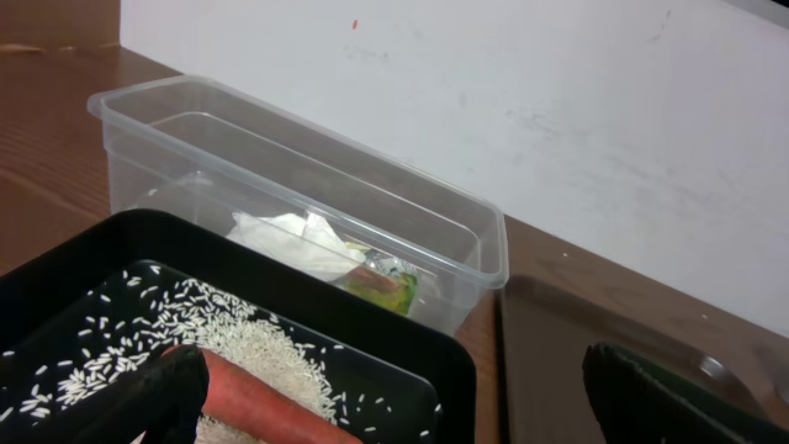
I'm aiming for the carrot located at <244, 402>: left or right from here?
left

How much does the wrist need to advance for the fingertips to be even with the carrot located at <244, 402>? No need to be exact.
3 inches

